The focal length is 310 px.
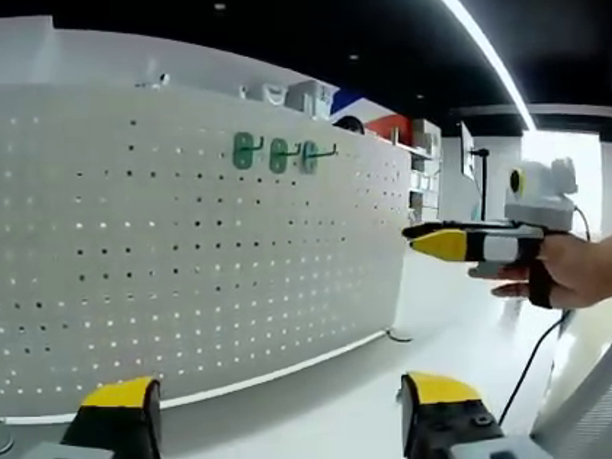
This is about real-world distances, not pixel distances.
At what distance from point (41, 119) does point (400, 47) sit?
142.83 inches

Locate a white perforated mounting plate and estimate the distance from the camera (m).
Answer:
(170, 246), 0.302 m

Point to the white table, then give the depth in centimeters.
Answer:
(274, 433), 29.7 centimeters

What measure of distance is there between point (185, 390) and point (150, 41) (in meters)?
3.040

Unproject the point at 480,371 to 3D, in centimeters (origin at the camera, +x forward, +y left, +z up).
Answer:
(43.6, -31.2, -24.3)

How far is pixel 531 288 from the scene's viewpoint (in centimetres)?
26.9

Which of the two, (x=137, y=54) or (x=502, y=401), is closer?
(x=502, y=401)

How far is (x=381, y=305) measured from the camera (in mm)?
578

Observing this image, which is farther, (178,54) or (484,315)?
(178,54)

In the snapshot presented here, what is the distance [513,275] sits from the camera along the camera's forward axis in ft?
0.931

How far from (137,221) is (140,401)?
0.786 feet

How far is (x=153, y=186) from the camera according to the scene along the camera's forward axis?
28.2 centimetres

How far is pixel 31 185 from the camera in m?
0.197

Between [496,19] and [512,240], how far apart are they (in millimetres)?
3310

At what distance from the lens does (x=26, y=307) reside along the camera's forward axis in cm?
20.0

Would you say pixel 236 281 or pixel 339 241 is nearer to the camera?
pixel 236 281

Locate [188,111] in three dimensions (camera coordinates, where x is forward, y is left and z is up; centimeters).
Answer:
(29.4, 12.3, 12.8)

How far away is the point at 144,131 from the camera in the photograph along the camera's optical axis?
0.876 ft

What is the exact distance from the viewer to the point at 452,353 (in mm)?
506
